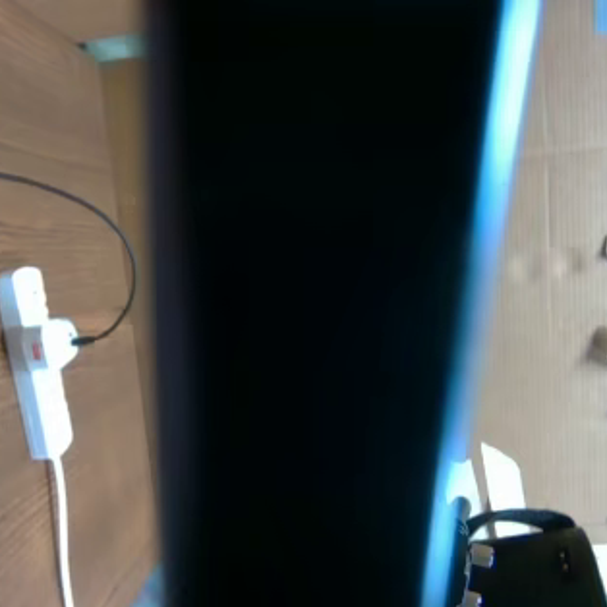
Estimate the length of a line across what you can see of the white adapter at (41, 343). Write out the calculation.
True size ~ 20.3 cm
Opposite edges: (27, 268), (63, 450)
Size in pixels = sqrt((63 - 27)**2 + (450 - 268)**2) = 186 px
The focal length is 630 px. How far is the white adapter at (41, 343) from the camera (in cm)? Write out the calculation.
Distance = focal length * true size / size in pixels = 630 * 20.3 / 186 = 68.8 cm
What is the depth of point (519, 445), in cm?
93.4
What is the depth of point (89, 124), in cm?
89.7
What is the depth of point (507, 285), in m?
0.90
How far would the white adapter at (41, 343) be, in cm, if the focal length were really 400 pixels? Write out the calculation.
Distance = focal length * true size / size in pixels = 400 * 20.3 / 186 = 43.7 cm
